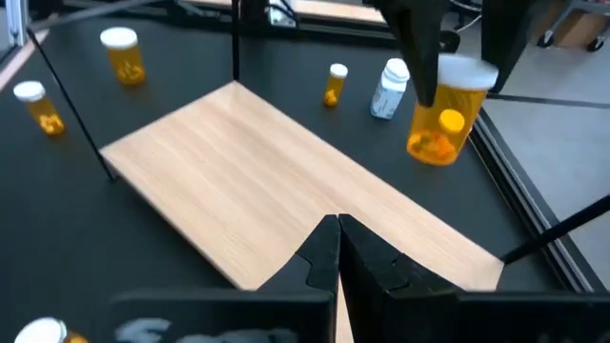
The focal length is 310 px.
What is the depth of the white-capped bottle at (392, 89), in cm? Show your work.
Real span ≈ 4.1 cm
Edge pixels: (379, 84), (403, 94)
Span in the image = √((403 − 379)² + (94 − 84)²) = 26 px
Distance from the camera = focal length × real span / span in the image = 310 × 4.1 / 26 = 48.9 cm
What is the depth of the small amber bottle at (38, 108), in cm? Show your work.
Real span ≈ 2.7 cm
Edge pixels: (31, 115), (49, 100)
Span in the image = √((49 − 31)² + (115 − 100)²) = 23 px
Distance from the camera = focal length × real span / span in the image = 310 × 2.7 / 23 = 36.4 cm
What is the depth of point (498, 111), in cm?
215.5
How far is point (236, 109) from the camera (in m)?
0.403
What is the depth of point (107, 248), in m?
0.313
